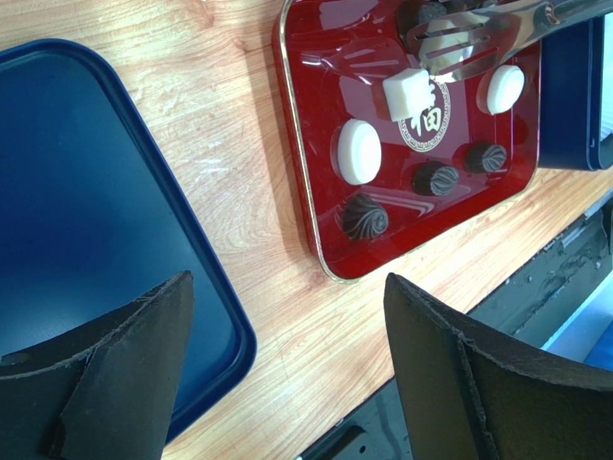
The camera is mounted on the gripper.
State whether the flat blue lid lies to the right or left of the cube at pixel column 407, row 93 as seen in the image.

left

To reach the cube at pixel column 407, row 93, which vertical direction in the picture must the flat blue lid travel?

up

How does the cube at pixel column 407, row 93 compare with the flat blue lid in distance from the camera? Answer closer or farther.

farther

